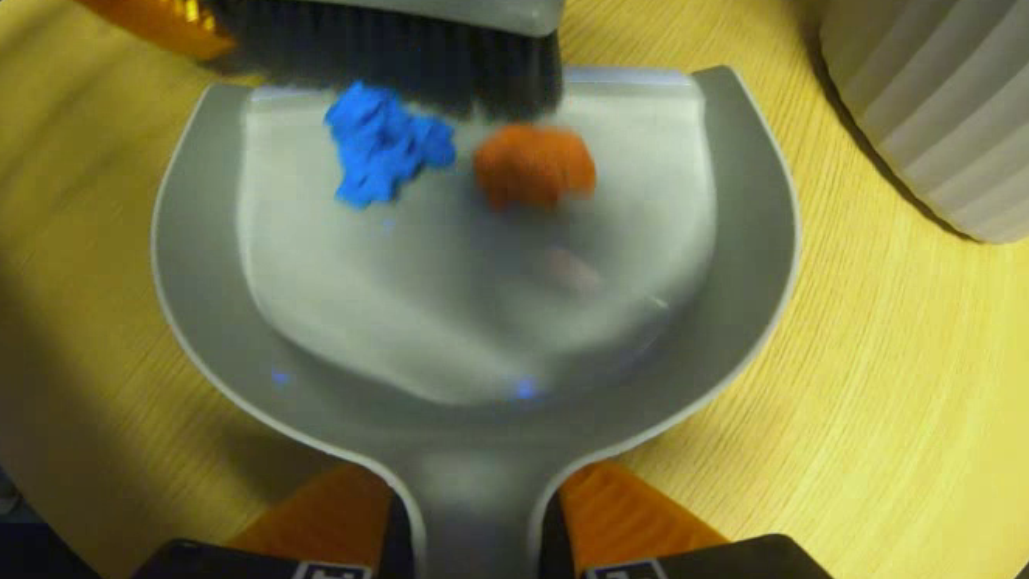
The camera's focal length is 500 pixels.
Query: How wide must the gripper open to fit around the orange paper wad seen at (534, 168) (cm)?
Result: 4.1 cm.
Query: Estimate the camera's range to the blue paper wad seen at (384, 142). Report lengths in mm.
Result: 169 mm.
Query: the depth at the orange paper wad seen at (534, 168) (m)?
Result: 0.158 m.
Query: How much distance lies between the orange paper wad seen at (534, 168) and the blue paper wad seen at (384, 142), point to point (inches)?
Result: 2.1 in.
